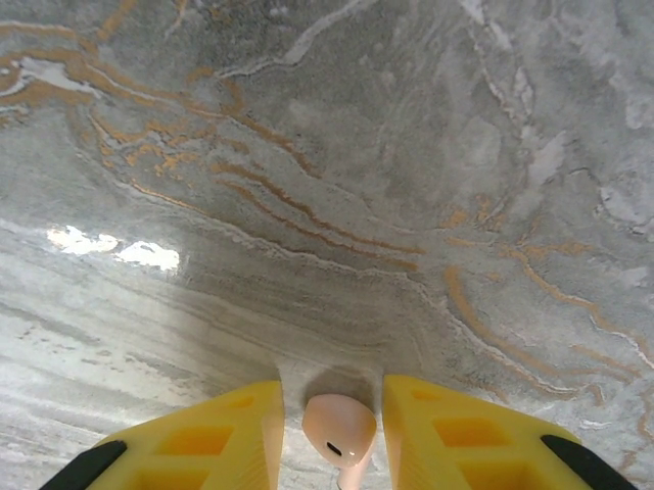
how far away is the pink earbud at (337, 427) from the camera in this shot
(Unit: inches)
Estimated at 3.5 inches.
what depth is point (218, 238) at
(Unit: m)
0.075 metres.
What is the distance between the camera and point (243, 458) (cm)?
6.0 centimetres.
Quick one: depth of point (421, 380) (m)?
Depth: 0.093 metres.
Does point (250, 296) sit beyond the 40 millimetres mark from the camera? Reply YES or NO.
YES
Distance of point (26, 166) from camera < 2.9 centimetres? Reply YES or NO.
NO
